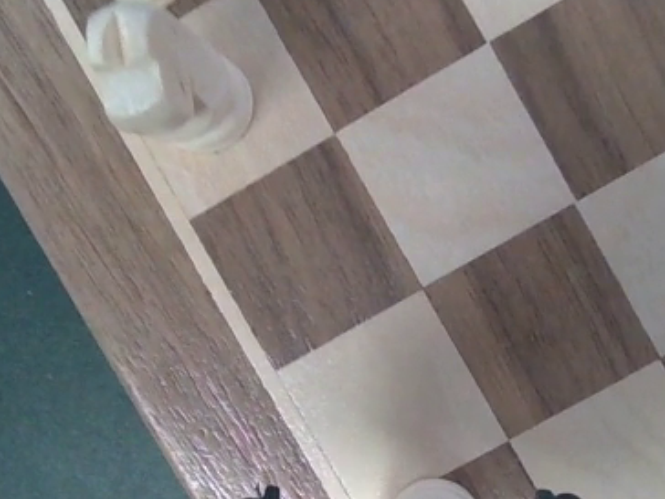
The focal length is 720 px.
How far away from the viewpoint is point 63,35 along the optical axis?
5.02 inches

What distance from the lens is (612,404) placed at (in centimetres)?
11.7

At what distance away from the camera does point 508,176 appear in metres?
0.12

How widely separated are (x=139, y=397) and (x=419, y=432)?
0.163 feet

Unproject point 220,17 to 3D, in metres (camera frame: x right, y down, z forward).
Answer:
(-0.019, -0.039, 0.124)

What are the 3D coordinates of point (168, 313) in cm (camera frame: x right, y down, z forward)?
(-2.8, 1.1, 12.7)

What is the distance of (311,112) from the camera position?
0.401ft

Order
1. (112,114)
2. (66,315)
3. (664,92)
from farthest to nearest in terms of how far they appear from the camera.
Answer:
(66,315) > (664,92) > (112,114)

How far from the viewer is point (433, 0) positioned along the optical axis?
119mm

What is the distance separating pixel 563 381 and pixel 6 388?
0.12 m

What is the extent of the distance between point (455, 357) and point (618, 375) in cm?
2.8

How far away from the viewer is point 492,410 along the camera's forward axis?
12.0 cm

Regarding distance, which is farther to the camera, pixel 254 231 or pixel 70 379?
pixel 70 379

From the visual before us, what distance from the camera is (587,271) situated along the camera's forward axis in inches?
4.61

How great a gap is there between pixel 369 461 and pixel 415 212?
0.04 meters

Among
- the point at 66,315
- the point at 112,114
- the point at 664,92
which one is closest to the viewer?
the point at 112,114

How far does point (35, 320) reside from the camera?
0.509 feet

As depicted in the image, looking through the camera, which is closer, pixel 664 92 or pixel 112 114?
pixel 112 114

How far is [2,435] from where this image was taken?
157 mm

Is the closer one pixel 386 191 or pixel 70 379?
pixel 386 191

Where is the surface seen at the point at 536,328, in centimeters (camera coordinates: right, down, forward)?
(3.5, 1.3, 11.9)
